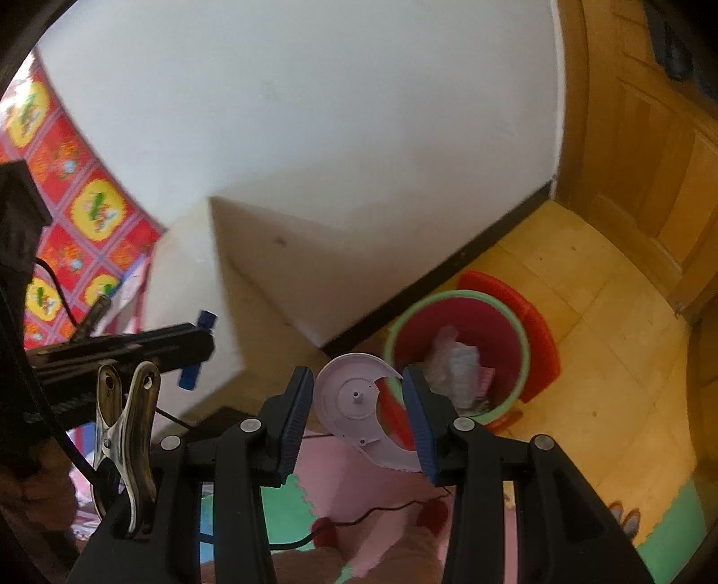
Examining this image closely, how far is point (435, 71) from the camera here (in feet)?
1.511

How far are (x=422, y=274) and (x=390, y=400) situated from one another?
1.627ft

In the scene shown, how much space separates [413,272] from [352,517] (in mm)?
866

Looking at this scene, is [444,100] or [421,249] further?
[421,249]

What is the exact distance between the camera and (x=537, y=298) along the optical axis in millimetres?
904

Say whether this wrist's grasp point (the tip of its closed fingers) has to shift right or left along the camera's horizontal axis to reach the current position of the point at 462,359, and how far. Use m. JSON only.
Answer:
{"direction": "right", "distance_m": 0.203}

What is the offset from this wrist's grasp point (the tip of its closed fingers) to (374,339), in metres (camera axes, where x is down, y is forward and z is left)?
(0.108, 0.897, -0.053)

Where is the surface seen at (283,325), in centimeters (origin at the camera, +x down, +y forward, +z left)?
(6.0, 67.9, 19.3)

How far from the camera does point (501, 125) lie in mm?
664

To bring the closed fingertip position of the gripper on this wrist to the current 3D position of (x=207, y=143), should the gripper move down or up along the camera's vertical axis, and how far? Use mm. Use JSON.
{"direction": "up", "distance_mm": 315}

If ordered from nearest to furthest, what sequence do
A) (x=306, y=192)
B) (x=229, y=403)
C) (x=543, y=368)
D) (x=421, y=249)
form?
(x=229, y=403) → (x=543, y=368) → (x=306, y=192) → (x=421, y=249)

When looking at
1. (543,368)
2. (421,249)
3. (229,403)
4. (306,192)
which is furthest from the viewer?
(421,249)

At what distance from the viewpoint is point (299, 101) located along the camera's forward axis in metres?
0.404

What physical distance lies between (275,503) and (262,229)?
926 mm

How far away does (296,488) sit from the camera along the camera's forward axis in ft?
2.607

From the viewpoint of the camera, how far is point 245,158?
0.434 metres

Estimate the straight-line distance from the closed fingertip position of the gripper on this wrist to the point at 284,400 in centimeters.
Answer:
4.6

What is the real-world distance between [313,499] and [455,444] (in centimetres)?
95.5

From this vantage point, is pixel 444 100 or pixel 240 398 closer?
pixel 240 398

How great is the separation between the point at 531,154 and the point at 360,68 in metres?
0.830

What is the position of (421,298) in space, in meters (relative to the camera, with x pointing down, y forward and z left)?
(-0.010, 1.041, -0.234)

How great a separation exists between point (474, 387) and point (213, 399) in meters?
0.470

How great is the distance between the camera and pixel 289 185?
0.518 metres

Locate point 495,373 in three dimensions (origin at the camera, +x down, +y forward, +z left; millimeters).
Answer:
(155, 531, -291)

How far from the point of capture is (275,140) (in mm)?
439

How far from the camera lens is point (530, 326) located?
1.387 ft
